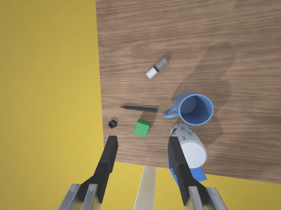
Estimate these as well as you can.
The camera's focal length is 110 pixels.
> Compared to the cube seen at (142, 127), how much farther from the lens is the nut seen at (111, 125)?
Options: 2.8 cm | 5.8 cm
5.8 cm
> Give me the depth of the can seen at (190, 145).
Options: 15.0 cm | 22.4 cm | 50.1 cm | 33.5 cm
22.4 cm
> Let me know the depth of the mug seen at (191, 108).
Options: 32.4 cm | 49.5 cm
32.4 cm
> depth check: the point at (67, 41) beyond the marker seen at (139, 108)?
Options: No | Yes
Yes
